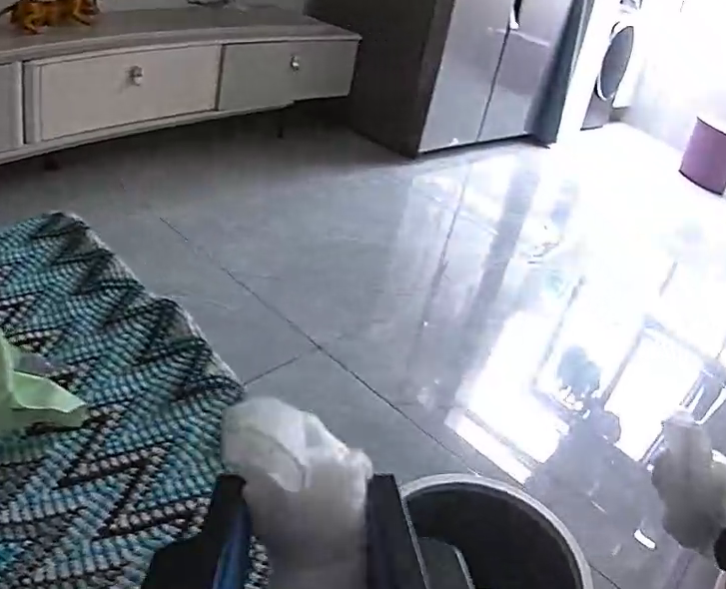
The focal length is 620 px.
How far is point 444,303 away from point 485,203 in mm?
666

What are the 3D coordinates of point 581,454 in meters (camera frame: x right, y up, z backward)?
(0.424, -0.300, -1.098)

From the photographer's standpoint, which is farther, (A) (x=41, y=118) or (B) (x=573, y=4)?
(B) (x=573, y=4)

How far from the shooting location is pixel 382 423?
104.9 centimetres

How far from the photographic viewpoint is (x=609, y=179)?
255.0 centimetres

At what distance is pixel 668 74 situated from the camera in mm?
3429

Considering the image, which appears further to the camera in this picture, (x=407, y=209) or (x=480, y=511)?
(x=407, y=209)

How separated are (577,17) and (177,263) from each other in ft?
6.843

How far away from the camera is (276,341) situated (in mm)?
1168

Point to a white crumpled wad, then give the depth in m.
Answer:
(317, 558), 0.102 m

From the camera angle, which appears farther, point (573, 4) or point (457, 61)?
point (573, 4)

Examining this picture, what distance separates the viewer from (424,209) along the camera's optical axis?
1.815m

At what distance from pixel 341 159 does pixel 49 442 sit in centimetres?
177.6

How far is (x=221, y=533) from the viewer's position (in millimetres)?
92

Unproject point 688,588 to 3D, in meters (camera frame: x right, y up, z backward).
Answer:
(0.580, -0.496, -0.870)

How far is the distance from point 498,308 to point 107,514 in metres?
1.258

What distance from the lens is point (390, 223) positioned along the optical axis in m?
1.687

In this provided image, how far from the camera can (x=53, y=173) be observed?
153.5 centimetres
